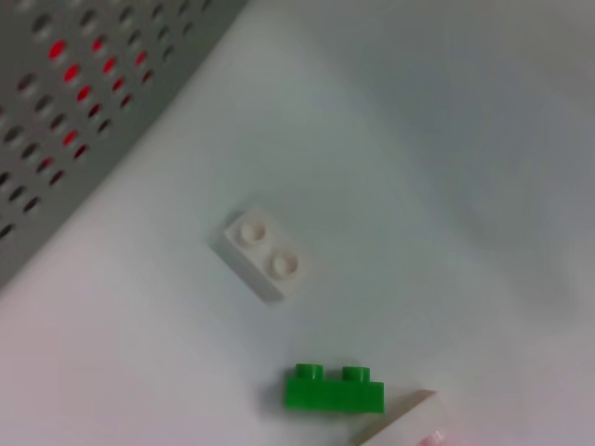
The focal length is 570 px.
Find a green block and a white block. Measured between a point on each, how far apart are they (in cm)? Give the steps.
Green block: pixel (335, 388), depth ≈ 18.2 cm
White block: pixel (265, 254), depth ≈ 19.4 cm
Gap across the image ≈ 4.8 cm
Depth gap = 19.4 - 18.2 = 1.2 cm
Total distance = sqrt(gap across the image^2 + depth gap^2) = sqrt(4.8^2 + 1.2^2) = 4.9 cm
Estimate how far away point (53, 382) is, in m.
0.187
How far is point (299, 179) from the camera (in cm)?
20.9
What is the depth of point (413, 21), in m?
0.229
